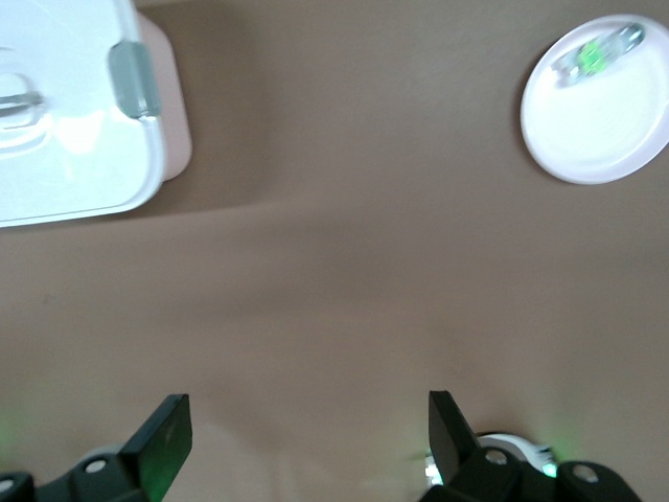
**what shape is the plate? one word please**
round

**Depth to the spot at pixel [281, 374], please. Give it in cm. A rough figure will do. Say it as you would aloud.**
Sixty-three centimetres.

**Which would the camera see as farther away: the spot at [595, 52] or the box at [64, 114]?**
The spot at [595, 52].

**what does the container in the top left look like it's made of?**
it seems to be made of plastic.

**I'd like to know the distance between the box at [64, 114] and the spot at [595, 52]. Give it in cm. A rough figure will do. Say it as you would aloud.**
Fifty-six centimetres.

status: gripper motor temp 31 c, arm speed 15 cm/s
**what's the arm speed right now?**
the arm speed is 15 cm/s.

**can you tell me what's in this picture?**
a robot gripper's black fingers reach in from the bottom over a brownish surface, with a lidded container at the top left and a pale plate holding a small clear and green object at the top right.

